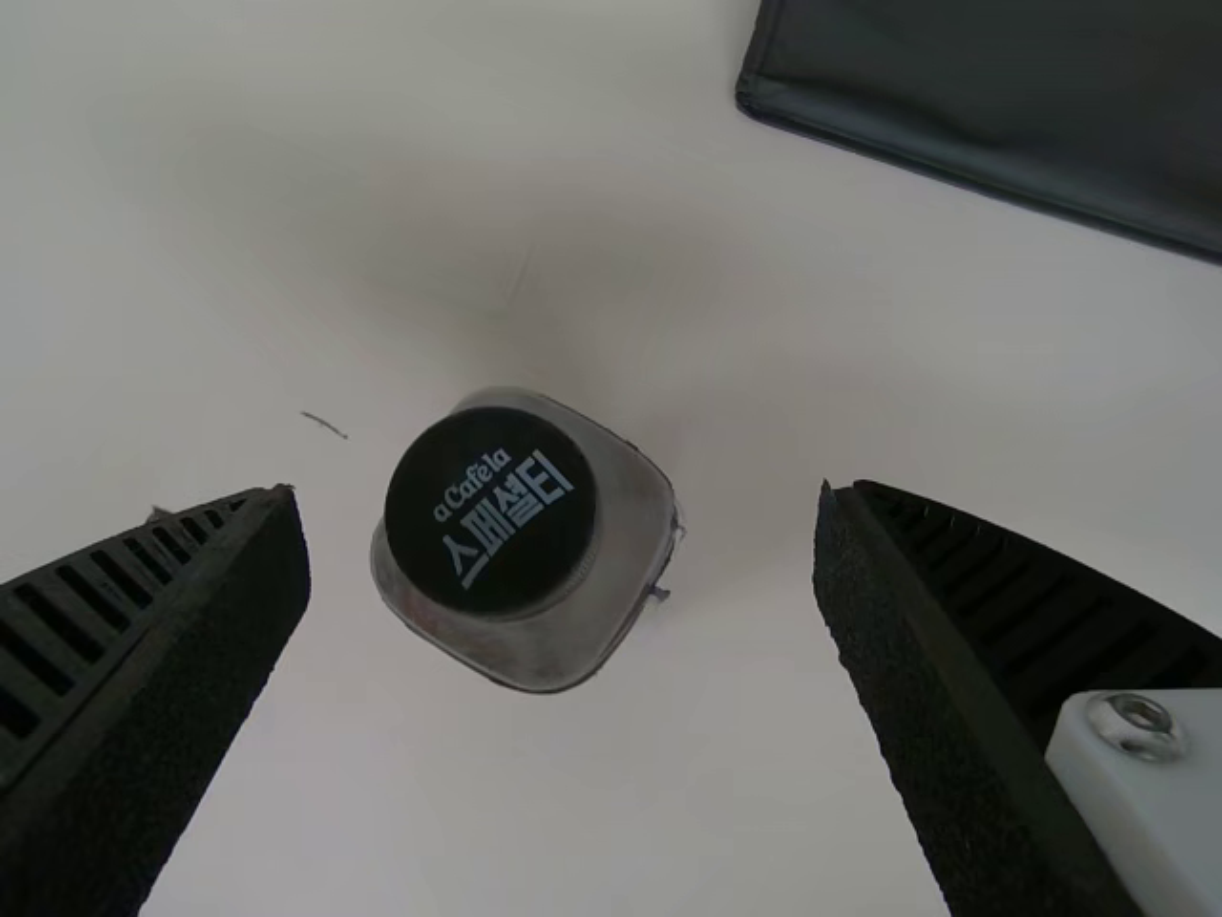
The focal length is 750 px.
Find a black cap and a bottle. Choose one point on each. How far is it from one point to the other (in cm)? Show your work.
Black cap: pixel (489, 497), depth ≈ 13.5 cm
Bottle: pixel (527, 533), depth ≈ 13.4 cm
Offset across the image ≈ 1.0 cm
Depth offset = 13.5 - 13.4 = 0.1 cm
Total distance = sqrt(offset across the image^2 + depth offset^2) = sqrt(1.0^2 + 0.1^2) = 1.0 cm
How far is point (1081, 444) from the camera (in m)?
0.30
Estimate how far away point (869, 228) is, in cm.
32.5
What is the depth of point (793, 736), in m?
0.28
